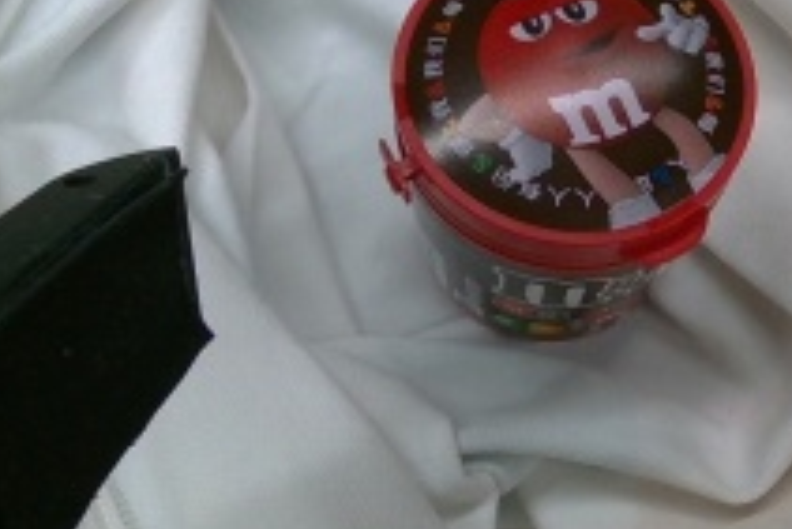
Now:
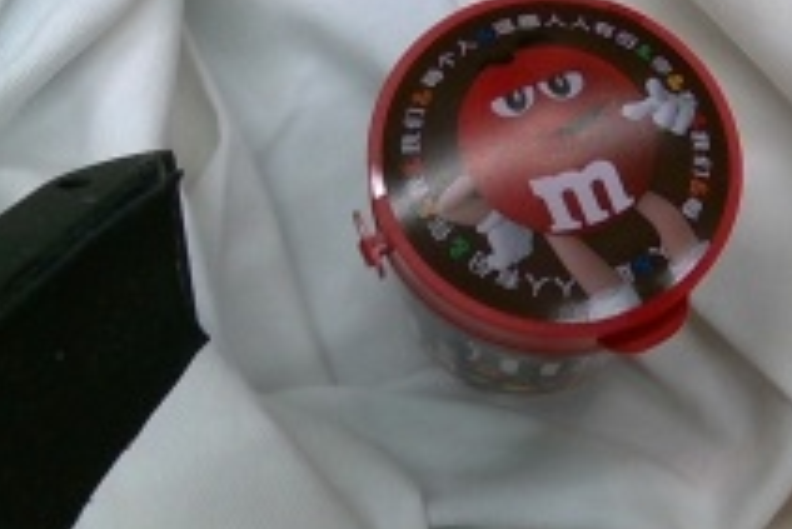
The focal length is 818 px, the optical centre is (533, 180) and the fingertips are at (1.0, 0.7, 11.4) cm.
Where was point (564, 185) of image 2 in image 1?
[582, 102]
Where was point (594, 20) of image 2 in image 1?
out of view
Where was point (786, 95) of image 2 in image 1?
out of view
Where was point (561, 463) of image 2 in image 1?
[589, 399]
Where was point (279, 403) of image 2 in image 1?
[317, 348]
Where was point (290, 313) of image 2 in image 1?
[321, 270]
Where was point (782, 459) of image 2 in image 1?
out of view
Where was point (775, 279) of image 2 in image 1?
out of view
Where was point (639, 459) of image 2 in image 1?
[667, 401]
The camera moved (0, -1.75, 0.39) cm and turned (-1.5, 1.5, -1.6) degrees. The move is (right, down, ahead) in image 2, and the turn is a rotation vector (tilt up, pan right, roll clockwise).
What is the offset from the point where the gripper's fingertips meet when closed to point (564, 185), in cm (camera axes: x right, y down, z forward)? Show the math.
In image 1: (582, 102)
Lens distortion: small
Corrected for the turn = (582, 102) rotated by (1.5, -1.5, 1.6) degrees = (563, 82)
Shift in y = 82 − 185 = -103 px
Pixels from centre = 82 − 180 = -98 px
Depth = (focal length × move down − pixels from centre × move ahead) / shift = (818 × (-1.75) − (-98) × 0.39) / (-103) = (-1431.5 − (-38.22)) / (-103) = -1393.28 / (-103) = 13.5 cm
Right of the camera = (x − centre x) × depth / focal length = (564 − 533) × 13.5 / 818 = 0.5 cm
Down from the camera = (y − centre y) × depth / focal length = (185 − 180) × 13.5 / 818 = 0.1 cm
Offset = (right, down, depth) − fingertips = (0.5, 0.1, 13.5) − (1.0, 0.7, 11.4) = (-0.5, -0.6, 2.1) cm
Between the fingers? no
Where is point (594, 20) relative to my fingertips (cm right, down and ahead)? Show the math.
In image 1: out of view, so can't triangulate
Depth ≈ 15.0 cm
Right of the camera = (x − centre x) × depth / focal length = (594 − 533) × 15.0 / 818 = 1.1 cm
Down from the camera = (y − centre y) × depth / focal length = (20 − 180) × 15.0 / 818 = -2.9 cm
Offset = (right, down, depth) − fingertips = (1.1, -2.9, 15.0) − (1.0, 0.7, 11.4) = (0.1, -3.6, 3.6) cm
Between the fingers? no
